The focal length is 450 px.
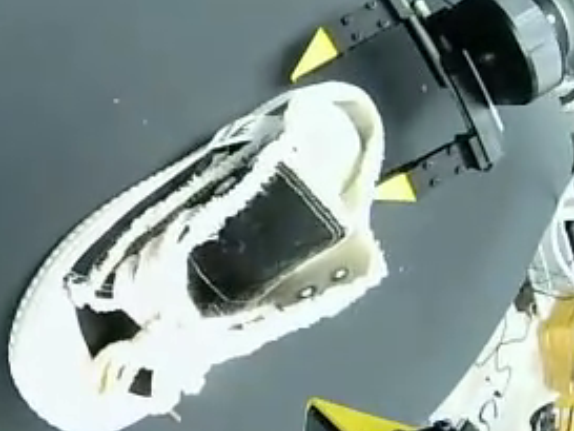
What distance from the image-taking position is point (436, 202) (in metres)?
0.376

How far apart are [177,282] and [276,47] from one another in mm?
201

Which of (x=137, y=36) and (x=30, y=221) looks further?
(x=137, y=36)

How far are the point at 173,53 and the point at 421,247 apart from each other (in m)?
0.243

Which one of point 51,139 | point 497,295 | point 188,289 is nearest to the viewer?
point 188,289

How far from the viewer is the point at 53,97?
22.3 cm

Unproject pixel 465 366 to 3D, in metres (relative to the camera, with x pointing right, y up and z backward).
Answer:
(0.185, -0.139, -0.398)

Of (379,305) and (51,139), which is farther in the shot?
(379,305)

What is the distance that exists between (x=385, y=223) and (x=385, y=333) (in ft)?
0.275

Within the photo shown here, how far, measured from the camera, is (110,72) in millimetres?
242

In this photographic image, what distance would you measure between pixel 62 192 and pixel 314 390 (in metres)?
0.216

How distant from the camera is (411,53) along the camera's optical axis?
37.9 cm

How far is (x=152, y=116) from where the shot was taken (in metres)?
0.253

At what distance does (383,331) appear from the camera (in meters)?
0.337

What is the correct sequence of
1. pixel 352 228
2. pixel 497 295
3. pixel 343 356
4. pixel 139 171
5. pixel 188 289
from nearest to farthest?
pixel 188 289 → pixel 352 228 → pixel 139 171 → pixel 343 356 → pixel 497 295

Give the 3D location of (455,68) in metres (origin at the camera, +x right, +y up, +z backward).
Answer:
(0.115, 0.094, -0.266)

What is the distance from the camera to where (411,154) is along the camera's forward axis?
1.191 ft

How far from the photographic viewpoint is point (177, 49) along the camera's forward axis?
265 millimetres

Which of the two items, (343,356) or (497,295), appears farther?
(497,295)

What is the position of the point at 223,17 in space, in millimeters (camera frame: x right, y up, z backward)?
(-36, 136, -284)

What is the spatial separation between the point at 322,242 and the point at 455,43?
0.174 m

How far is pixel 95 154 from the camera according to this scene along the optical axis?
9.22 inches
